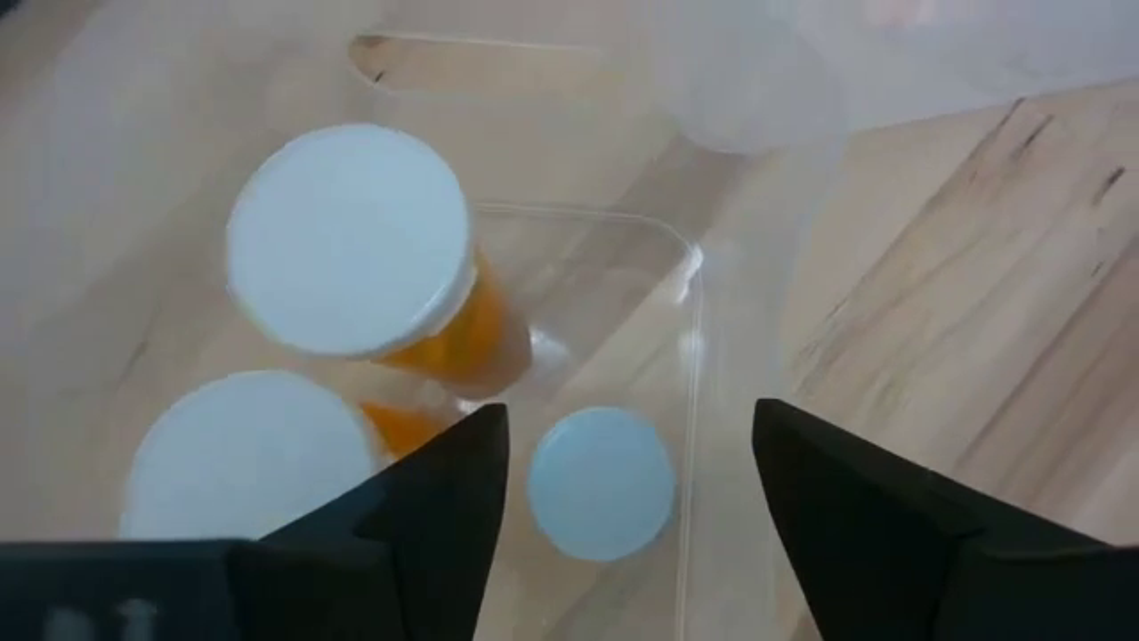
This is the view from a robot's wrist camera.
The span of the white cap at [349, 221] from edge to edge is 45 millimetres.
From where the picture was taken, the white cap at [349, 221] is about 106 millimetres away.
